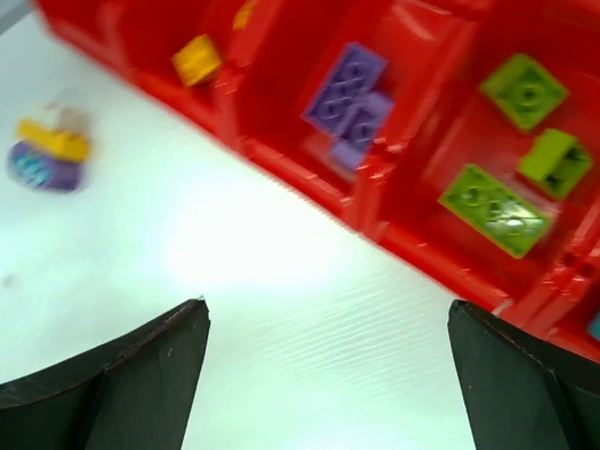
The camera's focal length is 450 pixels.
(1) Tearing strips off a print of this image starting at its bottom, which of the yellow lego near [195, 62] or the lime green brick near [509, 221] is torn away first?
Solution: the lime green brick
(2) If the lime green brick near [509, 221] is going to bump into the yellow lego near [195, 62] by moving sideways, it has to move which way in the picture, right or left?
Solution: left
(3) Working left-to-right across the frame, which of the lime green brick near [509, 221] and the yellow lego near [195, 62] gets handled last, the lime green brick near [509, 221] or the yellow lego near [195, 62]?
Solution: the lime green brick
